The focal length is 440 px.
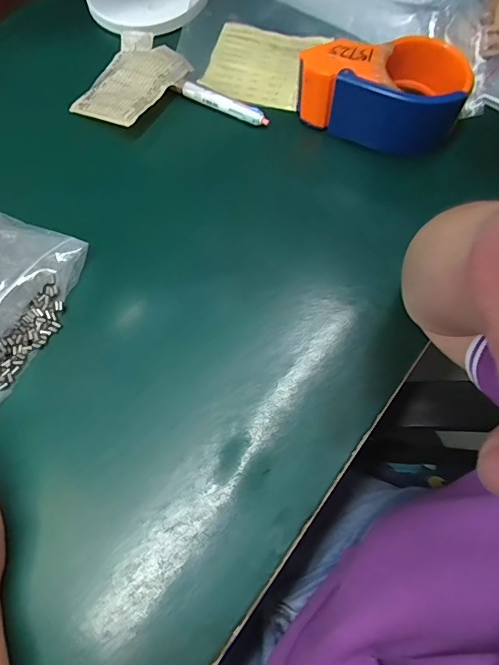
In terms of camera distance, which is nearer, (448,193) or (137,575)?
(137,575)

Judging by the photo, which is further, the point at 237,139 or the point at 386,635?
the point at 237,139

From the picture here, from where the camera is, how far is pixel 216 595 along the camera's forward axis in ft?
0.923

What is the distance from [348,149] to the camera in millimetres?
416

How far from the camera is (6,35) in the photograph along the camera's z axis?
480 mm

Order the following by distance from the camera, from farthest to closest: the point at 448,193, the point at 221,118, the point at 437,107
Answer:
the point at 448,193
the point at 221,118
the point at 437,107

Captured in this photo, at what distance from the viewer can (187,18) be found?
0.452 metres

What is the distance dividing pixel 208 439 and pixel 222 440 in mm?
10

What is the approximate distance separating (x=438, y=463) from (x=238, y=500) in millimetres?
371

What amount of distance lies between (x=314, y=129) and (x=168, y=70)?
15.6 cm

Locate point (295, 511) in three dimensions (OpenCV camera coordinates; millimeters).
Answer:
(32, 122, 297)

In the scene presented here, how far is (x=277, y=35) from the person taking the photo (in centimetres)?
45.2

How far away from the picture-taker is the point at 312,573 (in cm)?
45.1

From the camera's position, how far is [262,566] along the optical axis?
0.286 m

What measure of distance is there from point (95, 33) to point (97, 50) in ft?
0.072

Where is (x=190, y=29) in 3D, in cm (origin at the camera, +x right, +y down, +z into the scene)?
(-6.1, -31.2, 44.8)

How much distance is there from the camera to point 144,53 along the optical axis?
1.449 ft

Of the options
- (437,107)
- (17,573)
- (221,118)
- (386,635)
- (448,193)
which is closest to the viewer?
(386,635)

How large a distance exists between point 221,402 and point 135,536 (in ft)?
0.354

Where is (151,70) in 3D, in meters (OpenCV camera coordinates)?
(-0.097, -0.258, 0.430)

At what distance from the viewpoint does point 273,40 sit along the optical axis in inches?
18.00

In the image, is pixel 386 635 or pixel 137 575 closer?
pixel 386 635

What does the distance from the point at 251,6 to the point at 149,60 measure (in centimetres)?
13.6
